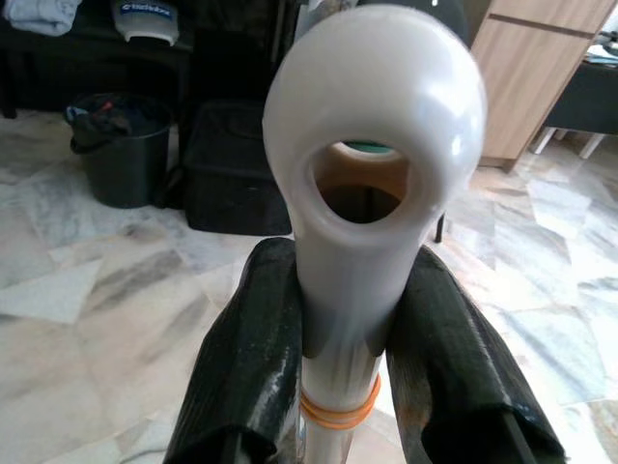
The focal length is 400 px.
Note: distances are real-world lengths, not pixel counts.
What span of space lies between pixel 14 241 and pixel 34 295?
0.19m

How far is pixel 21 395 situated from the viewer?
77.7 centimetres

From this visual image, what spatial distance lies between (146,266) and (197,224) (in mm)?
196

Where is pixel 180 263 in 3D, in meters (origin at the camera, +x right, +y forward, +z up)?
(-0.367, 1.071, -0.091)

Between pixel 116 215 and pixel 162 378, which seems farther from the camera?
pixel 116 215

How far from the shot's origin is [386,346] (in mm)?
87

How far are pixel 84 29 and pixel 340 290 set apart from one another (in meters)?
1.28

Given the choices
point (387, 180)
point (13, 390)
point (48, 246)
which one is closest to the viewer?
point (387, 180)

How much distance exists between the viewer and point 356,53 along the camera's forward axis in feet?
0.20

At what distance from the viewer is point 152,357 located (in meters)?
0.87

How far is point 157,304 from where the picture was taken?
961mm

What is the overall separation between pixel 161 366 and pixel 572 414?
1033 mm

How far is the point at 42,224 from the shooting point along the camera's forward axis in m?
1.06

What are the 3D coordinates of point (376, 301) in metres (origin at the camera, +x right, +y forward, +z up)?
(0.011, 0.069, -0.013)

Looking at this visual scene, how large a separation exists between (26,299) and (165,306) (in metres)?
0.31

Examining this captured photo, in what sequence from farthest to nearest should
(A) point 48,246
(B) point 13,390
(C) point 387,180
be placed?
(A) point 48,246 → (B) point 13,390 → (C) point 387,180

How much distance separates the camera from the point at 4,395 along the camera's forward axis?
77.4 cm

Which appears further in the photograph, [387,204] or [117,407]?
[117,407]

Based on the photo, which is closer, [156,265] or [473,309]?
[473,309]

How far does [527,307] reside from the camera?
4.119ft

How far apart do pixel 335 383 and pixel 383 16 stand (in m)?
0.08

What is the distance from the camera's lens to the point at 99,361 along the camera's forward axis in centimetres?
84.2

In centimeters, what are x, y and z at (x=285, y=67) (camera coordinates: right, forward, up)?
(-0.5, 6.7, 2.8)
